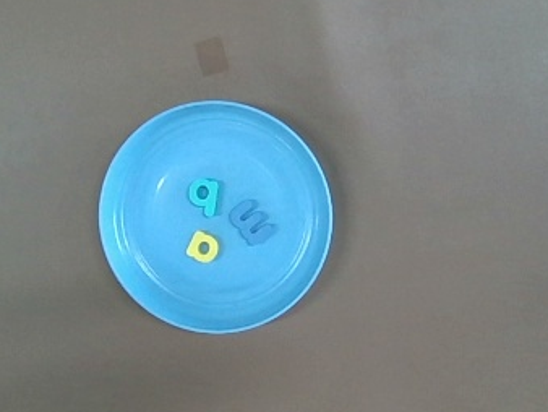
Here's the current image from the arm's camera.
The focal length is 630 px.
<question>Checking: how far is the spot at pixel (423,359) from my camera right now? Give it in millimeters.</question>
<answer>561 mm.</answer>
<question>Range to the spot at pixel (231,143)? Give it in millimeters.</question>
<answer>543 mm.</answer>
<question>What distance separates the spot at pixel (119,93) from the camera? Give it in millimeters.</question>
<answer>549 mm.</answer>
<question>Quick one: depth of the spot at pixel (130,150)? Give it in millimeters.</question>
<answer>529 mm.</answer>
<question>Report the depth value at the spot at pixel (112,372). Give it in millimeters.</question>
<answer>572 mm.</answer>
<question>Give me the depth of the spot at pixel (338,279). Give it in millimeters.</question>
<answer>557 mm.</answer>
